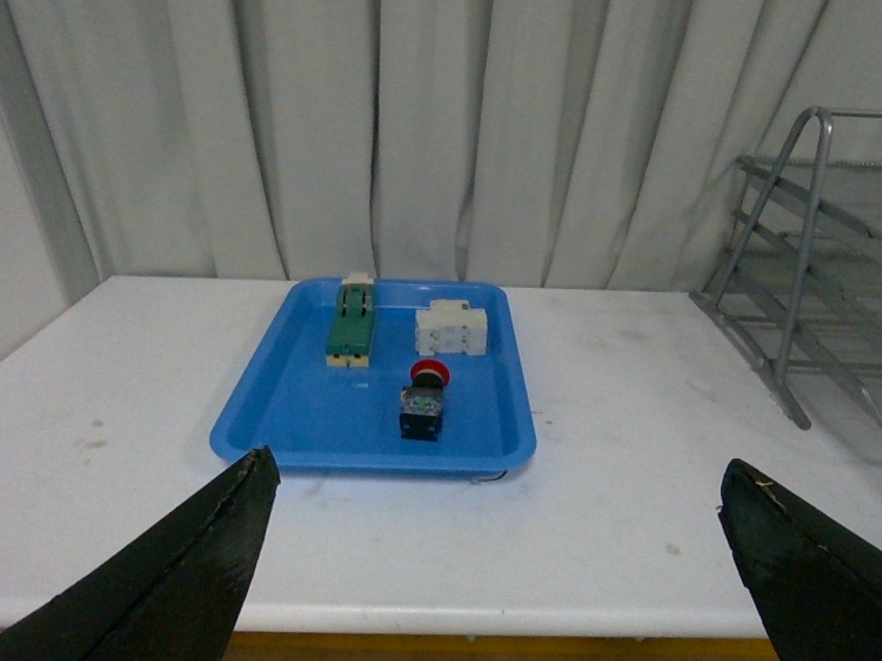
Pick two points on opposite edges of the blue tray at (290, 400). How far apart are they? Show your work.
True size ≈ 26.4 cm
Edge pixels: (245, 367), (523, 384)
Size in pixels = sqrt((523 - 245)^2 + (384 - 367)^2) = 279 px
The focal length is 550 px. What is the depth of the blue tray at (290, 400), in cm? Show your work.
Depth = focal length * true size / size in pixels = 550 * 26.4 / 279 = 52.0 cm
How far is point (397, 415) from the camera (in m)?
0.515
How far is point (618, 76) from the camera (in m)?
0.583
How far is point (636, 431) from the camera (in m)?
0.504
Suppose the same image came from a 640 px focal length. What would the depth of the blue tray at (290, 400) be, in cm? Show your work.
Depth = focal length * true size / size in pixels = 640 * 26.4 / 279 = 60.6 cm
